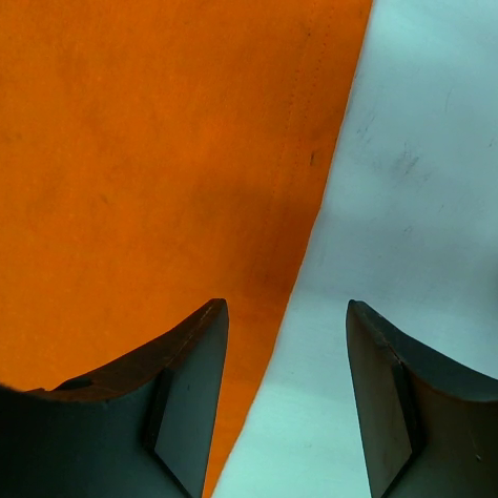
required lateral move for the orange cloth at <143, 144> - Left
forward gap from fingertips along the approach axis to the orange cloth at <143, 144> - 5 cm
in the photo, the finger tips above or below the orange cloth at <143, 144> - Below
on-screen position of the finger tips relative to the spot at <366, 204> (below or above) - Below
